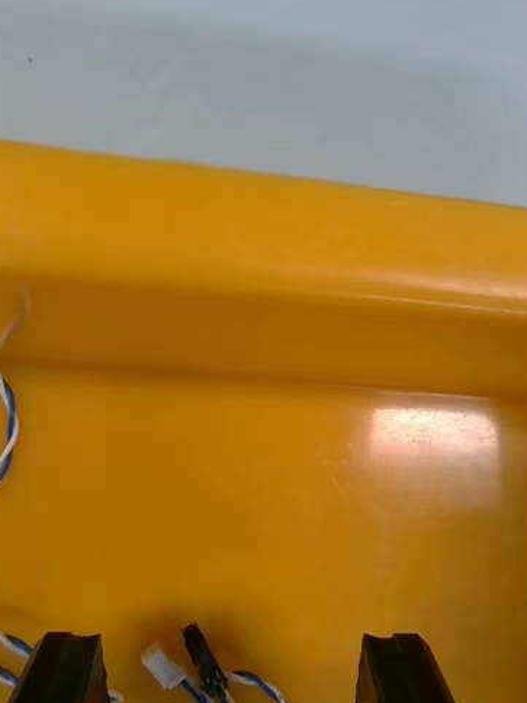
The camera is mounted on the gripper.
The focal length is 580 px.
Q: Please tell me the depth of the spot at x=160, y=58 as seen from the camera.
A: 0.142 m
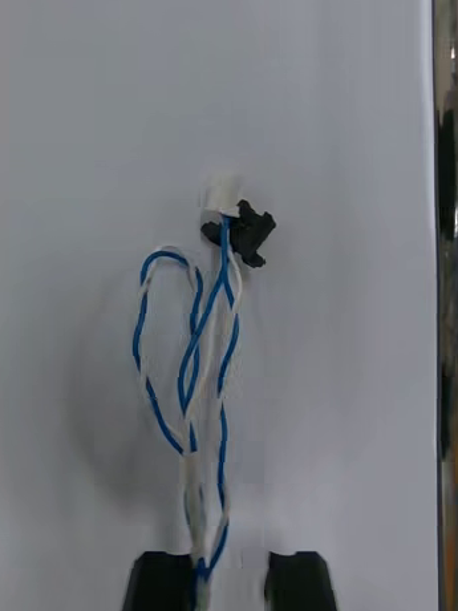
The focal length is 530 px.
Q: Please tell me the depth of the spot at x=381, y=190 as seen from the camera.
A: 0.107 m
